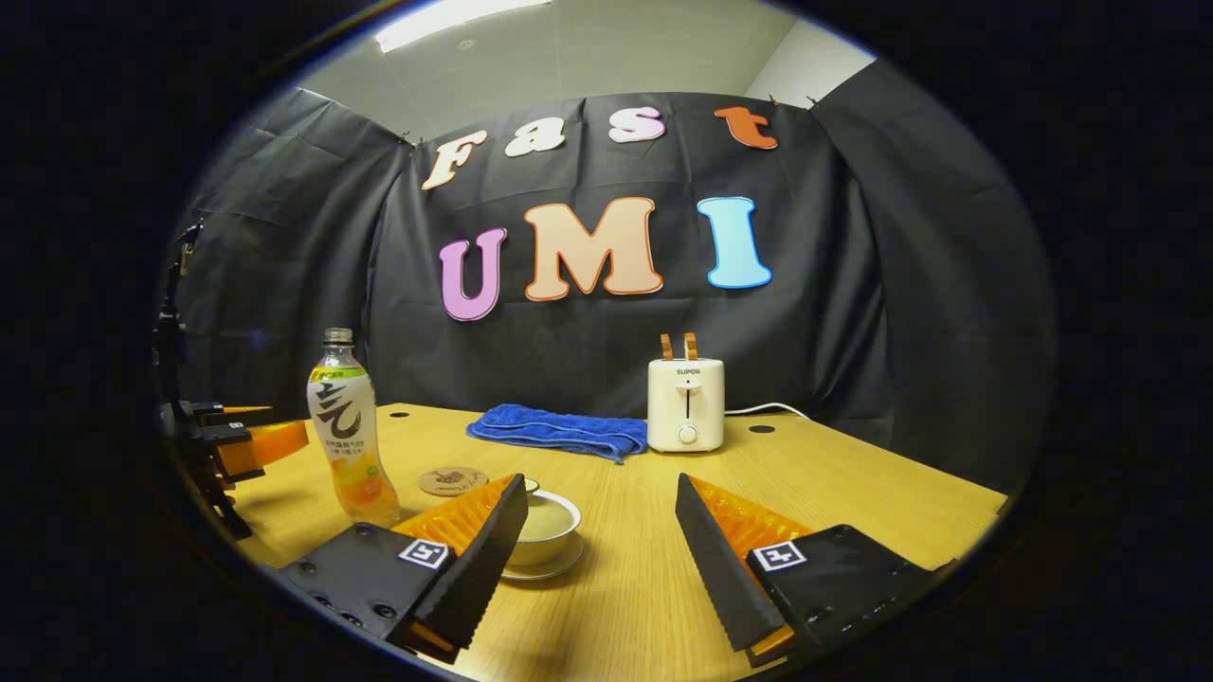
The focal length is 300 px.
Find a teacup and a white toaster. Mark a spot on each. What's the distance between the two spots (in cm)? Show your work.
Teacup: pixel (550, 523), depth ≈ 17.6 cm
White toaster: pixel (686, 404), depth ≈ 42.7 cm
Difference across the image ≈ 16.1 cm
Depth difference = 42.7 − 17.6 = 25.1 cm
Total distance = √(difference across the image² + depth difference²) = √(16.1² + 25.1²) = 29.8 cm
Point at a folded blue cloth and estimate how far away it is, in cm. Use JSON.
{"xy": [554, 431], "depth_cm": 49.1}
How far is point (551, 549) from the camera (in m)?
0.158
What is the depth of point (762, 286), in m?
0.682
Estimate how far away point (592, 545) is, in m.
0.206
